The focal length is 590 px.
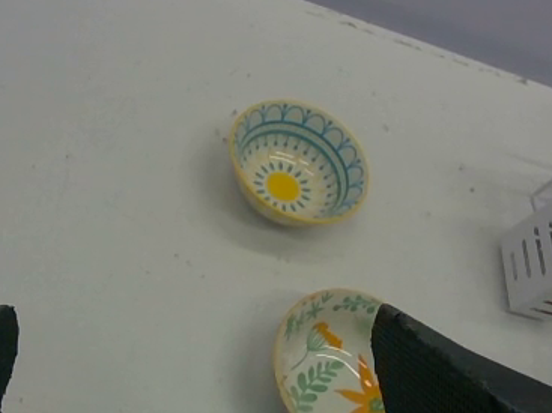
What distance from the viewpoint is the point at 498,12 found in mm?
721

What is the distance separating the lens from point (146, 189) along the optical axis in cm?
48.7

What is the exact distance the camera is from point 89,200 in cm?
46.3

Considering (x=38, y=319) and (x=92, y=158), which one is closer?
(x=38, y=319)

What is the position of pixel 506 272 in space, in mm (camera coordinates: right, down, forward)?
(211, 62, 559)

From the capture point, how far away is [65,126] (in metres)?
0.49

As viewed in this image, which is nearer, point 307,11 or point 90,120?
point 90,120

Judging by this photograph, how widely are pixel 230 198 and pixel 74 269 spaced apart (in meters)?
0.15

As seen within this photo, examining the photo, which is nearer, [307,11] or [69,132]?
[69,132]

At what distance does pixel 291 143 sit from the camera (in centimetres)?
53.7

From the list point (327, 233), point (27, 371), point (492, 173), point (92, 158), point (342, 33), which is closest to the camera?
point (27, 371)

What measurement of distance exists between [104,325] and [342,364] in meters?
0.18

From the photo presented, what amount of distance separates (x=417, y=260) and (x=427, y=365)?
1.473 feet

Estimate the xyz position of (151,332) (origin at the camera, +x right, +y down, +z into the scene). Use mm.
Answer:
(-92, 93, 421)

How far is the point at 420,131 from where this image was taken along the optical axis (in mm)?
644

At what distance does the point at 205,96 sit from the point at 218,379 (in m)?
0.28

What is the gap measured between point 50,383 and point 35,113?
0.24 metres

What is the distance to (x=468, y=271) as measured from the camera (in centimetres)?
55.9

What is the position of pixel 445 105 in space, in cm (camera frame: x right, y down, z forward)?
(18.7, -11.1, 68.2)

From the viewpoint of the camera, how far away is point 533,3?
2.329ft

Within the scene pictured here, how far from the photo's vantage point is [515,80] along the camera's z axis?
754 mm

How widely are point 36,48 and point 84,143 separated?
0.376 feet

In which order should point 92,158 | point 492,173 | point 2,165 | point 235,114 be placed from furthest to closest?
point 492,173, point 235,114, point 92,158, point 2,165
